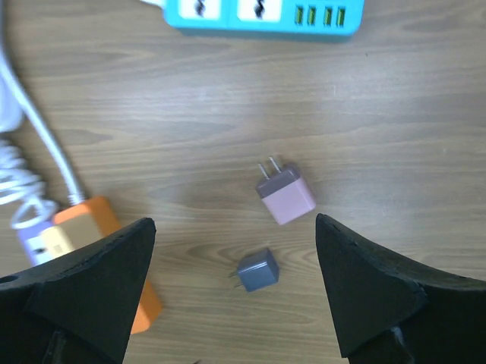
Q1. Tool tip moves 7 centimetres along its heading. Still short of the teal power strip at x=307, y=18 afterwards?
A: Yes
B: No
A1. A: Yes

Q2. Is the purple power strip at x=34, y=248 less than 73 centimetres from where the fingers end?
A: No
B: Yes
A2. B: Yes

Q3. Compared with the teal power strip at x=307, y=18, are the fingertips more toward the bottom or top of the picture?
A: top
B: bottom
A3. B: bottom

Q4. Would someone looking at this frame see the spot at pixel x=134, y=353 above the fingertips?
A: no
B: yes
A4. A: no

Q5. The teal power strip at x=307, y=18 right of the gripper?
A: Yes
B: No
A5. A: Yes

